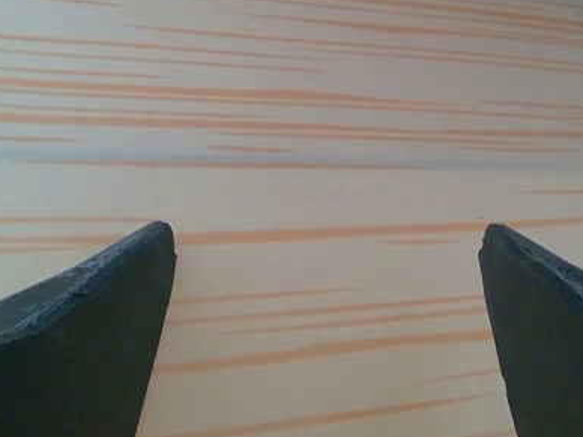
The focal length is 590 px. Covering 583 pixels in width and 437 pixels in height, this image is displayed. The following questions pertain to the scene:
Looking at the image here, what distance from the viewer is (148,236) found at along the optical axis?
137 mm

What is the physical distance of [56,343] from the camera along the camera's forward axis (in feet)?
0.294

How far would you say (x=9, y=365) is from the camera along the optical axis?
0.077 meters

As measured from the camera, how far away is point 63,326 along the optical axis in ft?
0.301

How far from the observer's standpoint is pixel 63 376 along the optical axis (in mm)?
93

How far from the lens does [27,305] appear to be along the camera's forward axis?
96 mm

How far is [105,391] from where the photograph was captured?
10.9 centimetres

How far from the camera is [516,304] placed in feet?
0.394

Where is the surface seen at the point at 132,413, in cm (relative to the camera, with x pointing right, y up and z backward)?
(-3.2, -4.0, -12.6)

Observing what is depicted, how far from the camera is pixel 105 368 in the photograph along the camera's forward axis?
109 millimetres
